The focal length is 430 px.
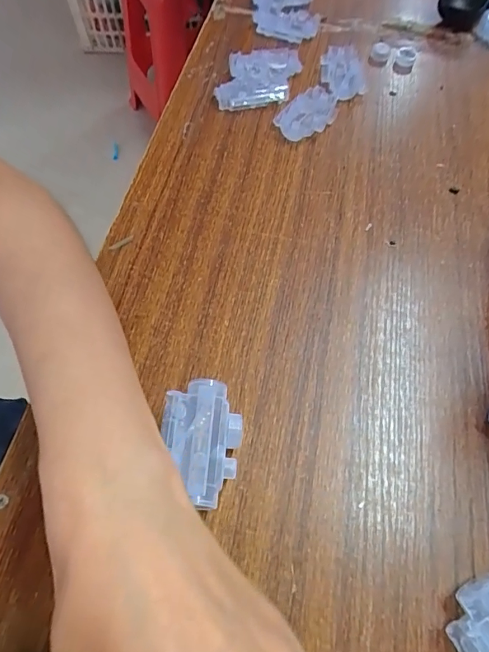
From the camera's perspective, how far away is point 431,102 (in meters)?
0.41

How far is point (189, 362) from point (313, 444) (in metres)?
0.10

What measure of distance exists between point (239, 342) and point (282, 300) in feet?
0.15

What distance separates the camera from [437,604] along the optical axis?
22.6cm

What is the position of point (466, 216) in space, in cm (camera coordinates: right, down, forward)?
(18.1, -8.9, 34.9)

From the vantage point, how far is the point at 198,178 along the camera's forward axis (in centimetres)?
36.3

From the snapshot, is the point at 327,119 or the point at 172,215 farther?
the point at 327,119

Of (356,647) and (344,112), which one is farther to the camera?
(344,112)

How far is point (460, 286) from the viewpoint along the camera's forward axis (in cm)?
31.6

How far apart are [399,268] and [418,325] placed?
0.05m

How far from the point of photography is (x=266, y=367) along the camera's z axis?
11.32 inches

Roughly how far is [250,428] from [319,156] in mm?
249

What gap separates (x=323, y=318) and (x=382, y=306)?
44 mm

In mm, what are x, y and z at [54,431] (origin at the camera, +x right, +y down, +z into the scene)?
(-75, 42, 168)

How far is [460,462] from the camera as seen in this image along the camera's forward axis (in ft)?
0.86

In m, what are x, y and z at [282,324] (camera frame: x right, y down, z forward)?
(0.027, -0.001, 0.302)

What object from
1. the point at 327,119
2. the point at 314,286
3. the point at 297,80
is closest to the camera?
the point at 314,286

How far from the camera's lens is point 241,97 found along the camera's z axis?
1.292 ft

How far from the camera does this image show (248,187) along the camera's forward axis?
0.36m

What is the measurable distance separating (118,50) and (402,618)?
1.58 m

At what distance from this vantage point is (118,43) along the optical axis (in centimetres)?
132.9

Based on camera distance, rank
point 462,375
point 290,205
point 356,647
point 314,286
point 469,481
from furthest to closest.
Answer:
point 290,205 > point 314,286 > point 462,375 > point 469,481 > point 356,647
